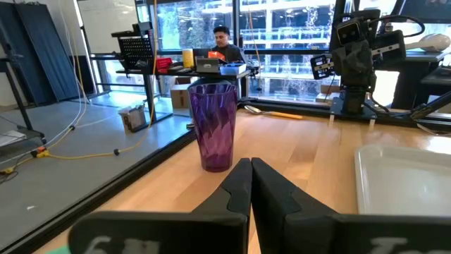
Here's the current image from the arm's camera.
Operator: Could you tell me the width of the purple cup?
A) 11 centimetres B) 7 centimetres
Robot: B)
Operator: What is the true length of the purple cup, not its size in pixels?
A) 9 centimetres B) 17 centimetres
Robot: B)
